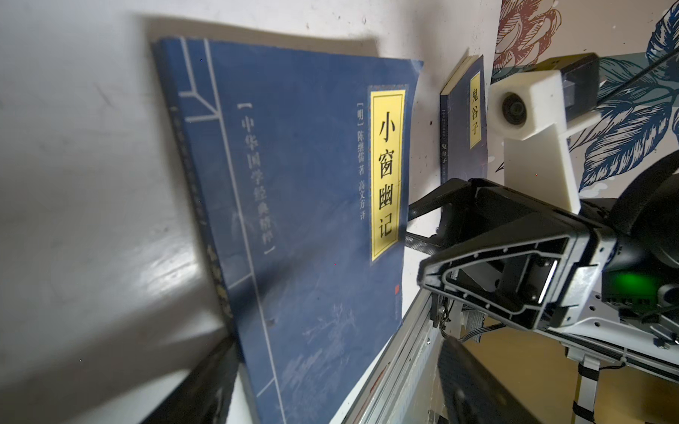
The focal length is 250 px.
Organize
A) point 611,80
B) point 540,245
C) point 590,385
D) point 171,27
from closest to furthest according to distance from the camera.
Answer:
point 171,27 < point 540,245 < point 611,80 < point 590,385

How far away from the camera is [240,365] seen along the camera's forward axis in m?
0.098

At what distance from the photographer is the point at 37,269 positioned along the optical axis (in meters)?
0.053

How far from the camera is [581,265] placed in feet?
0.476

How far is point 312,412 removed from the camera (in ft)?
0.454

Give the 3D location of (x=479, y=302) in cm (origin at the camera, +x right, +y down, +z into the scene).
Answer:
(8.5, 5.1, 15.6)

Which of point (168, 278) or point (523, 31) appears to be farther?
point (523, 31)

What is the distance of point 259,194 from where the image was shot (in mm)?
85

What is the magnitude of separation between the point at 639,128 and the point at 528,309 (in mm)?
596

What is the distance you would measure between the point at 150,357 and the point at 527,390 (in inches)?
43.84

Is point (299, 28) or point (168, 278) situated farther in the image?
point (299, 28)

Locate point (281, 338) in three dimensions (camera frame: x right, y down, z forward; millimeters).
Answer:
(-25, 50, 108)

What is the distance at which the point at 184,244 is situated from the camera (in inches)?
3.02

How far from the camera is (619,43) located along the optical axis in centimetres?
46.4

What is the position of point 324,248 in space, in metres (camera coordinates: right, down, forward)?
(-0.007, 0.016, 0.120)

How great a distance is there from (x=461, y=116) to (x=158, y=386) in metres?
0.353

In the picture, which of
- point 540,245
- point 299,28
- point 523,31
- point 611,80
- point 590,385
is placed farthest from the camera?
point 590,385

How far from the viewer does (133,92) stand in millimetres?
60

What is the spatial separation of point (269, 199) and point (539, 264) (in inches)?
6.02

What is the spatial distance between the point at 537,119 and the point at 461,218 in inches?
3.47

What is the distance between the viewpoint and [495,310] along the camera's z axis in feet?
0.514

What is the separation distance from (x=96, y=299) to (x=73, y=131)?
1.46 inches

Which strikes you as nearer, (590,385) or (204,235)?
(204,235)
